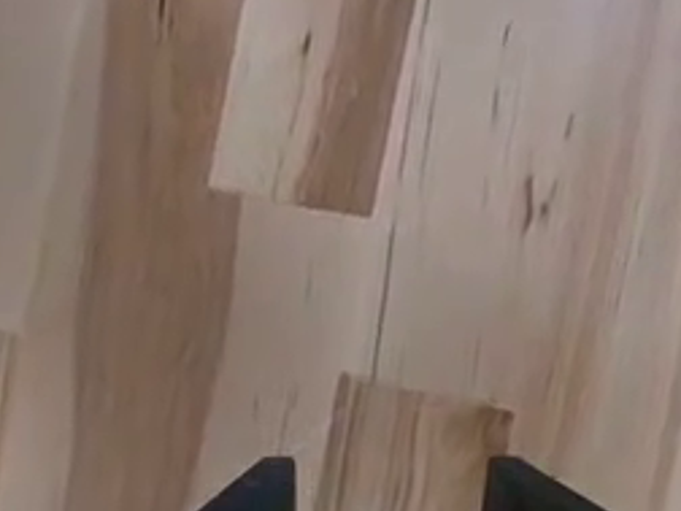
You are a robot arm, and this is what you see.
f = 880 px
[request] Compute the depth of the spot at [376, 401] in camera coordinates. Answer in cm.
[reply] Roughly 21.7 cm.
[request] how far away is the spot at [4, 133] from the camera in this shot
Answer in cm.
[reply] Roughly 24.3 cm.
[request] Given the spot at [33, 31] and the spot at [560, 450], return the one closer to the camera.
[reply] The spot at [560, 450].
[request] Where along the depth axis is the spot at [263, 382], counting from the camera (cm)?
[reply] Roughly 22.3 cm.
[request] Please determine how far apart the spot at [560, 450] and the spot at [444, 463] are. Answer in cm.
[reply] Roughly 2.8 cm.
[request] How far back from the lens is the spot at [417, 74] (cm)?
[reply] Roughly 22.4 cm.
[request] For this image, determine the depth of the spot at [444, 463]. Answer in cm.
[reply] Roughly 21.2 cm.
